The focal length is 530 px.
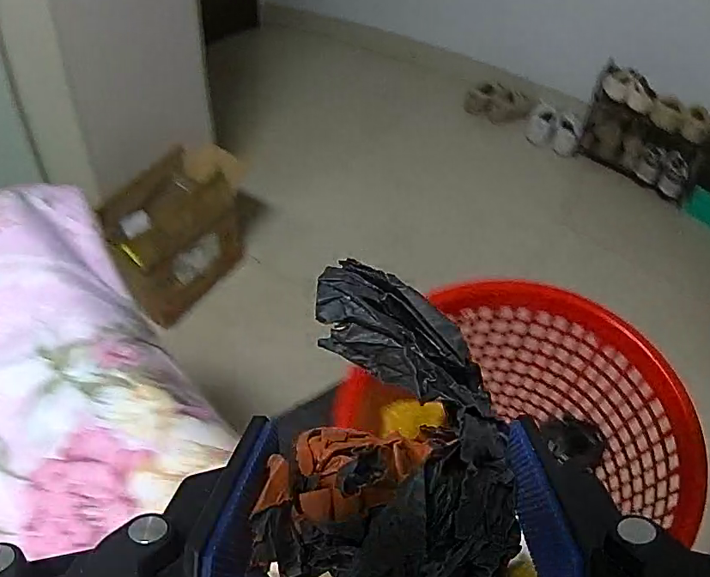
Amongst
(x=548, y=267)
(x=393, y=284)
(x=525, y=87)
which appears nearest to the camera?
(x=393, y=284)

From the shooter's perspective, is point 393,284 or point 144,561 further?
point 393,284

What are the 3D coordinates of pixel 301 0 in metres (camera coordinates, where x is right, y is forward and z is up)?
(-0.250, 2.094, 1.273)

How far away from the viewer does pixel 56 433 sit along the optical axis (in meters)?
0.220

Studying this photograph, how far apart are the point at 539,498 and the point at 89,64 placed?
38.25 inches

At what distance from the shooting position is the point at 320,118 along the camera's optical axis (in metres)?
1.661

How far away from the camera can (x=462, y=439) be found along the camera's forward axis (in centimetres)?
10.7

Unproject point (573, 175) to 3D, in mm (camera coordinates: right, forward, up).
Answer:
(671, 1518, 353)

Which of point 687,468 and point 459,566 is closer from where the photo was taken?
point 459,566

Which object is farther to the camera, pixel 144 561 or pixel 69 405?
pixel 69 405

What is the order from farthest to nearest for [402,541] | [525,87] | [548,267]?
[525,87] > [548,267] > [402,541]

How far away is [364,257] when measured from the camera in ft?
4.112

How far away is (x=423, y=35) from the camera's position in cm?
190.4

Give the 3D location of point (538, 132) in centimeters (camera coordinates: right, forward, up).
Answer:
(59.2, 160.0, 51.1)

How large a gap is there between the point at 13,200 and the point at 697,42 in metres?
1.793

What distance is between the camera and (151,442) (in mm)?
222

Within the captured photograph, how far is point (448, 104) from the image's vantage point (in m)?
1.755

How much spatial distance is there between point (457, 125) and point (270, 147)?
608 mm

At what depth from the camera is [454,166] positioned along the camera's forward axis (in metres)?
1.509

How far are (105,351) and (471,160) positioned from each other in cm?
142.9

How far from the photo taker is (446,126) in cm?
165.1

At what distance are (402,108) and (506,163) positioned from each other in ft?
1.375

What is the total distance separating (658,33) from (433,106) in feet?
2.703
